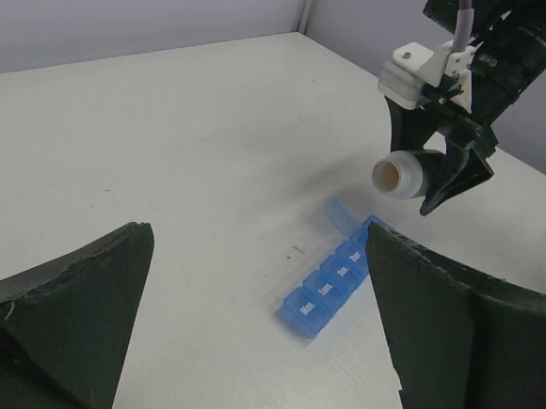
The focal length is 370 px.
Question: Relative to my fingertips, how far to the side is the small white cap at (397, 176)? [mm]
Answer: 135 to the right

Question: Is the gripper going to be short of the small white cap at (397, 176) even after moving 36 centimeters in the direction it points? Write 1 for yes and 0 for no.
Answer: 0

